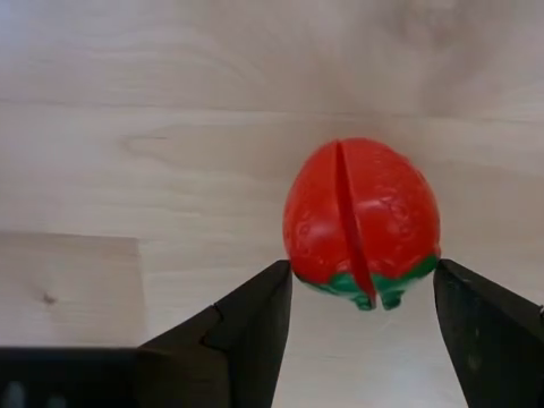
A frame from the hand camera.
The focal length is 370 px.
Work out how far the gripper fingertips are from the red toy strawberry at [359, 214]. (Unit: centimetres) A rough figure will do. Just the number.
3
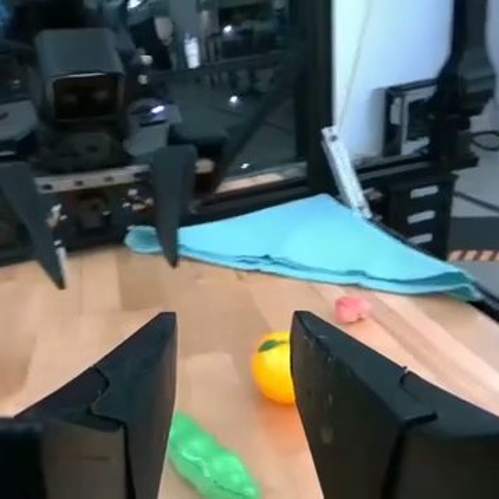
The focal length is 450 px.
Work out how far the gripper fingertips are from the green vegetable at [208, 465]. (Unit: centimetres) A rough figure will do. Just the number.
20
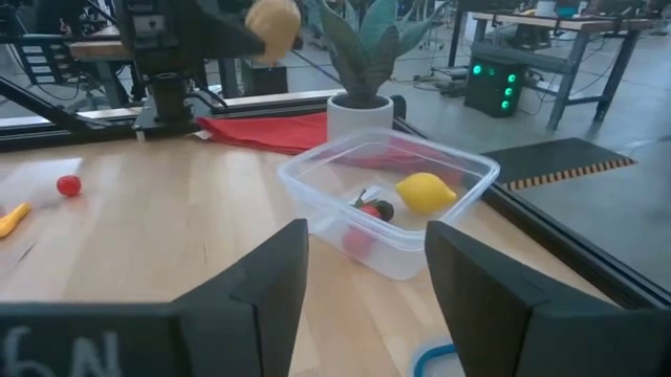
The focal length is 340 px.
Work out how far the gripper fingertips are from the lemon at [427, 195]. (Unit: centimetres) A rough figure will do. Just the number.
27
